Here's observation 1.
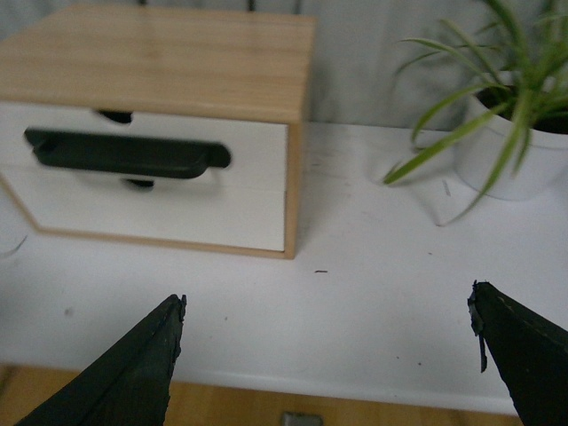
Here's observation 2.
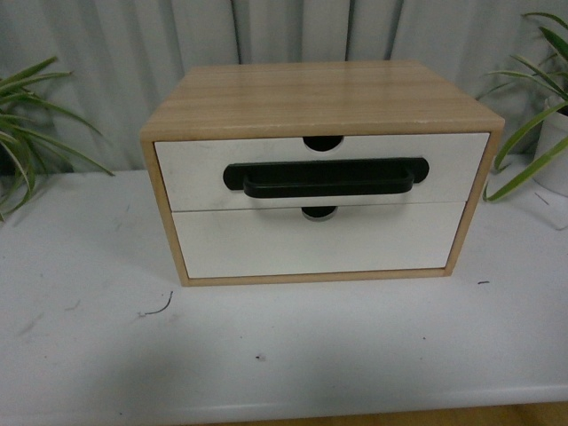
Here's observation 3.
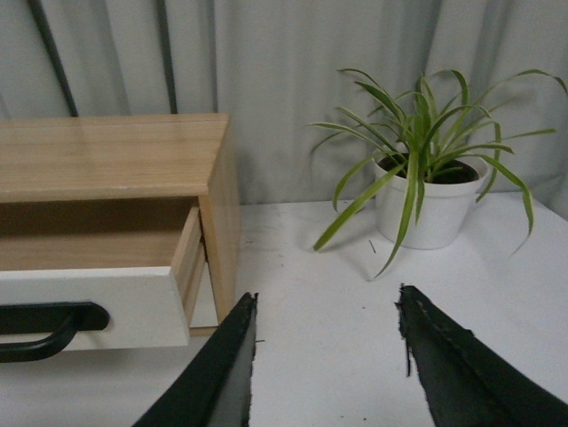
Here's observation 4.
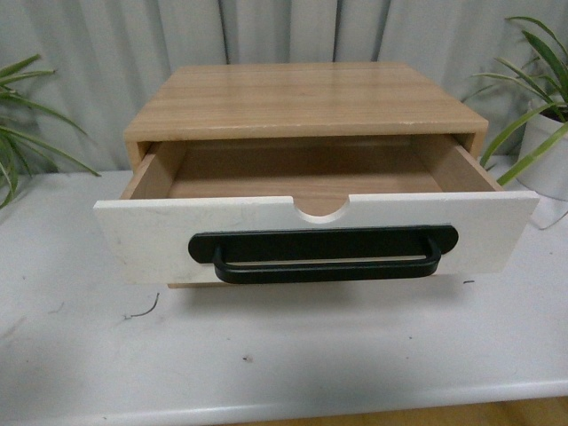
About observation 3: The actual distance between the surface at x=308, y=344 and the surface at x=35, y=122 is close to 51 centimetres.
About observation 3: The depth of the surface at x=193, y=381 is 7 centimetres.
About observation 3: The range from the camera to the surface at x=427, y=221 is 55 centimetres.
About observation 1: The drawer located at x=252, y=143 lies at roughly 32 centimetres from the camera.
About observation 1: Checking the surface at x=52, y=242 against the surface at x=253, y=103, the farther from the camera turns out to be the surface at x=52, y=242.
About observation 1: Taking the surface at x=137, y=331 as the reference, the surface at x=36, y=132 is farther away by 26 centimetres.
